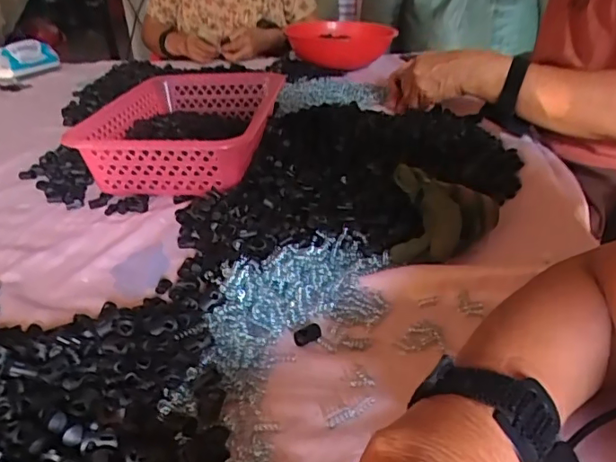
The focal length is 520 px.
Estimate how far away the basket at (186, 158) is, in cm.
70.0
